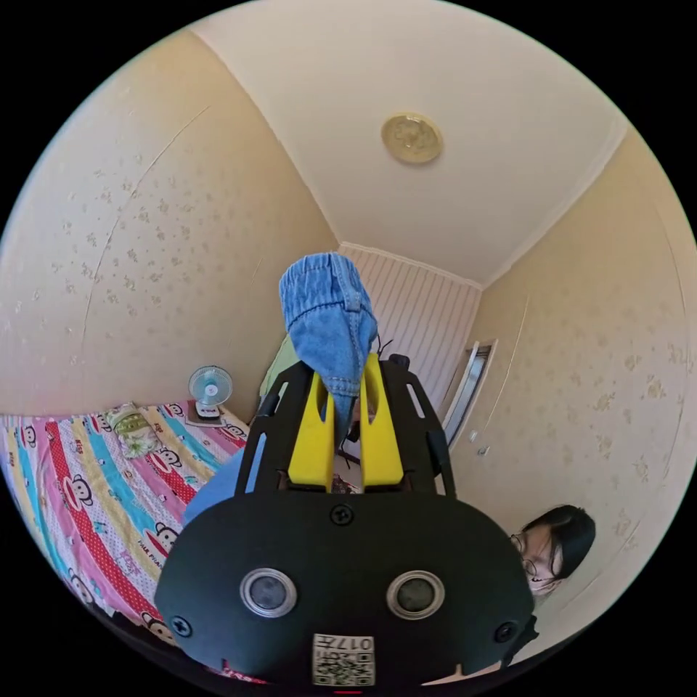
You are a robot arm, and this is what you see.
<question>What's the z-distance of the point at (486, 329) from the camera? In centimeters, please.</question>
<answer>~193.2 centimeters.</answer>
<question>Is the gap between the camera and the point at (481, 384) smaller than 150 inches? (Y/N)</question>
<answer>Y.</answer>
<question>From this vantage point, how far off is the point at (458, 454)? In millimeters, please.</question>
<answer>~1500 millimeters.</answer>
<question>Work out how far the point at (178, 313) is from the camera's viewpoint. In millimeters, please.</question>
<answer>~1104 millimeters.</answer>
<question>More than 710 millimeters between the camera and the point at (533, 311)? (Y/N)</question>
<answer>Y.</answer>
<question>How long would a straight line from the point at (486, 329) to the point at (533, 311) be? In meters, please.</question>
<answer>~0.804 meters.</answer>
